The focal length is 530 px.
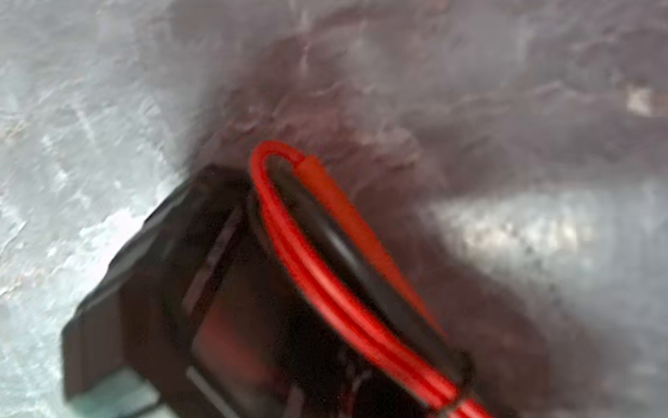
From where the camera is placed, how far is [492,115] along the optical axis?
12.5cm

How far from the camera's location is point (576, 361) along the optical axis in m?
0.15

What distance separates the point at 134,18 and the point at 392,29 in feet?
0.19

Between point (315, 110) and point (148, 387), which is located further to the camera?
point (315, 110)

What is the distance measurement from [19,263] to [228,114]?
91 millimetres

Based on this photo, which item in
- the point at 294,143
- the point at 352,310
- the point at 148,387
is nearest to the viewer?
the point at 148,387

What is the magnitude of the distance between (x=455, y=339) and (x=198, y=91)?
3.46 inches

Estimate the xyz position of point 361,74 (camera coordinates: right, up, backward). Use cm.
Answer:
(0.5, 2.8, -12.3)

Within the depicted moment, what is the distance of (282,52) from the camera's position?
0.399 feet

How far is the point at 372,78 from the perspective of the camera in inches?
4.85

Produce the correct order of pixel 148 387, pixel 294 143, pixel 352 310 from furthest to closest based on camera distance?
1. pixel 294 143
2. pixel 352 310
3. pixel 148 387

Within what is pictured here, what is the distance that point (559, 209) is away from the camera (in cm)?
13.3

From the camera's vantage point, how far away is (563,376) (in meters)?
0.15

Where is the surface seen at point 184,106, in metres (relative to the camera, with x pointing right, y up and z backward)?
(-0.037, 0.024, -0.129)

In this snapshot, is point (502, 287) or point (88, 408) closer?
point (88, 408)

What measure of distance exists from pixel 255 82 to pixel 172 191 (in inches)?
1.48

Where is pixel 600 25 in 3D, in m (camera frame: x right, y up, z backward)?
(0.046, 0.032, -0.117)

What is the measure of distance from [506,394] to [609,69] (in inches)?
3.09

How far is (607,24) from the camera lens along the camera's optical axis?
0.383 feet

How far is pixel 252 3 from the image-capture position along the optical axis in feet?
0.38

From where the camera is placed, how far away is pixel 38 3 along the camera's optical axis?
0.12m

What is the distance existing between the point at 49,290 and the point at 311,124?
0.10m
